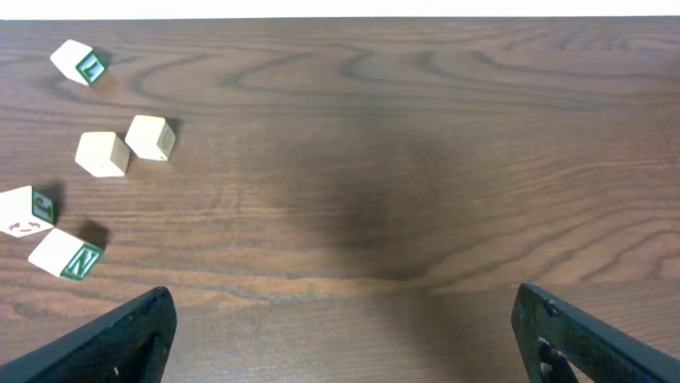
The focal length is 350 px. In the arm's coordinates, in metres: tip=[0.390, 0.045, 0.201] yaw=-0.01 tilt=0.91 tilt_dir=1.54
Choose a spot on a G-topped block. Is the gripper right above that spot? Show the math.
G-topped block: at (27, 207)
Going straight down, the gripper lands at: (328, 350)
Gap right in the image ≈ -0.256 m
Gap up in the image ≈ 0.103 m
Image right, in the arm's axes = (cos(yaw), sin(yaw)) = (cos(-0.01), sin(-0.01)) = (1.000, -0.010)
Image up, in the arm's axes = (-sin(yaw), cos(yaw)) = (0.010, 1.000)
Move = gap right * image right + gap up * image up = -0.256 * (1.000, -0.010) + 0.103 * (0.010, 1.000) = (-0.255, 0.106) m
New position = tip + move = (0.390, 0.045) + (-0.255, 0.106) = (0.135, 0.151) m
Length of the move = sqrt((-0.255)^2 + 0.106^2) = 0.276 m
Lined up (within 0.02 m)? 0.276 >= 0.02, so no
